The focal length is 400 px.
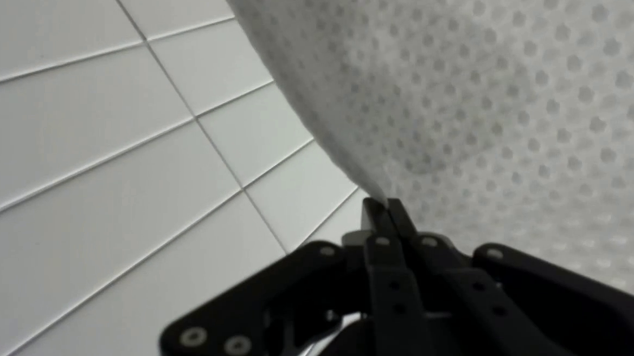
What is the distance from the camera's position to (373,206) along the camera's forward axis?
0.159m

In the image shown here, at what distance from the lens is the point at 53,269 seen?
9.15 inches

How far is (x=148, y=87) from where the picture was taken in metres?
0.306

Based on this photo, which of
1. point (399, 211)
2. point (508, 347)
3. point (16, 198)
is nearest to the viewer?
point (508, 347)

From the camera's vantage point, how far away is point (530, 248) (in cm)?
16.5

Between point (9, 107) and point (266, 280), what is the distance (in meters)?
0.234

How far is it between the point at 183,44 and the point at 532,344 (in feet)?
1.111

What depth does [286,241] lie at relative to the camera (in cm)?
34.1

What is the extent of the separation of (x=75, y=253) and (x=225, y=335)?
20.2 cm

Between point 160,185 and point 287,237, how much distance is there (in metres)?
0.114

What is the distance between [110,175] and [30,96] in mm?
68

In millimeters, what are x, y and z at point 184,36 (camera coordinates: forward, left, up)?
(343, 114, 122)

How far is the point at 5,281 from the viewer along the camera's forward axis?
21.7 cm

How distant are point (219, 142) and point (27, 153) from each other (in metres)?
0.131

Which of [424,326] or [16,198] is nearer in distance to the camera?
[424,326]

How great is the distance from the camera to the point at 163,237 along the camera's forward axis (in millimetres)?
278

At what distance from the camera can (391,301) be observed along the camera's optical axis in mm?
91

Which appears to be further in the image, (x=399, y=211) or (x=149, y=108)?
(x=149, y=108)

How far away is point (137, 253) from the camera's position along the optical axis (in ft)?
0.865

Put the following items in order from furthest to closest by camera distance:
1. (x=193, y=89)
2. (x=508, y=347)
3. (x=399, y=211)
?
(x=193, y=89) → (x=399, y=211) → (x=508, y=347)

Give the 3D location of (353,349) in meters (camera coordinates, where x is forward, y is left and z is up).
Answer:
(0.085, -0.008, -0.037)

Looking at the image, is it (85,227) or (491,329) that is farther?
(85,227)

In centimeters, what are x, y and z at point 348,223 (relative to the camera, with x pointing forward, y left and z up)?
(39.6, -3.2, -4.5)
